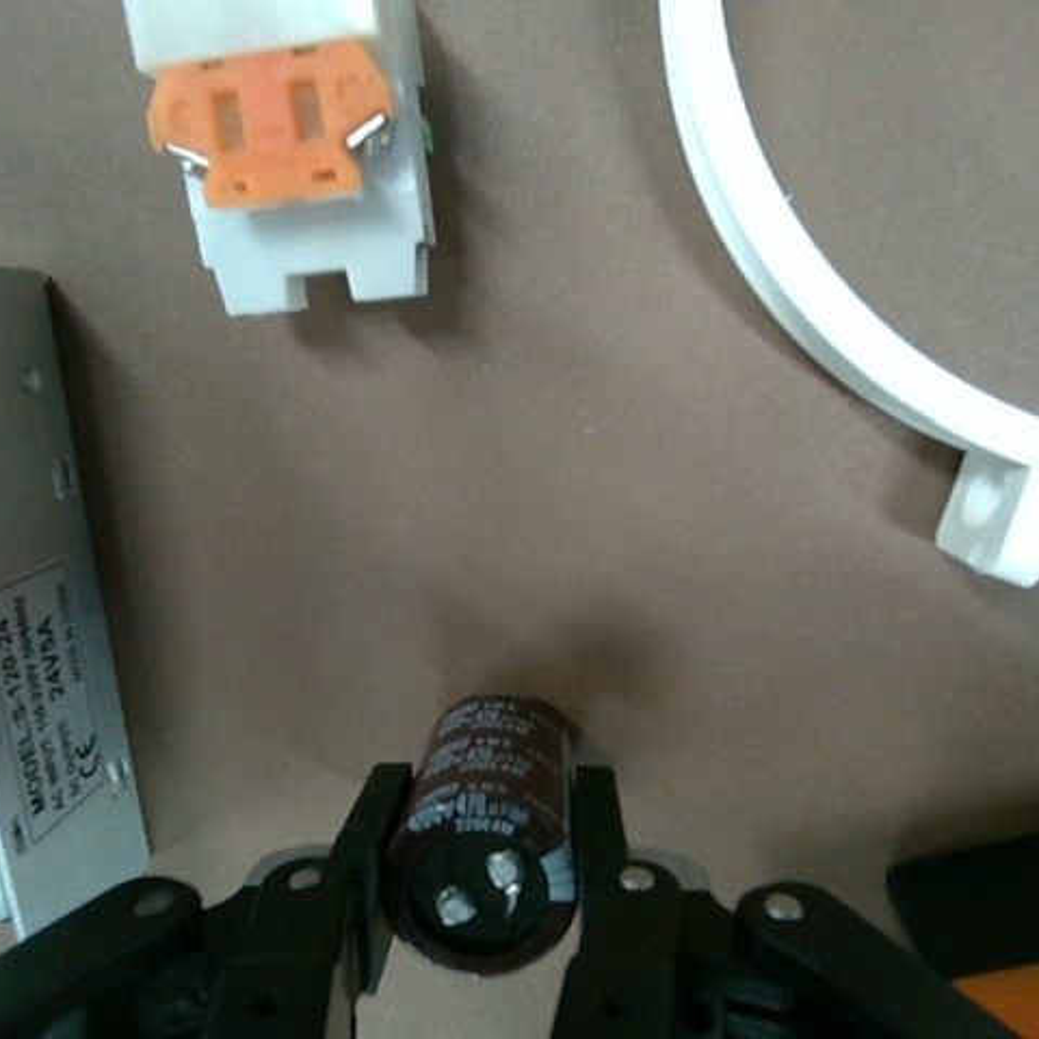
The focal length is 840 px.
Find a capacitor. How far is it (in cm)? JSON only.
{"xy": [481, 864], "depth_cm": 12.4}
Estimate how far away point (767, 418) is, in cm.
14.8
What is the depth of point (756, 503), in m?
0.15
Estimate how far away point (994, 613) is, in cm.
15.3
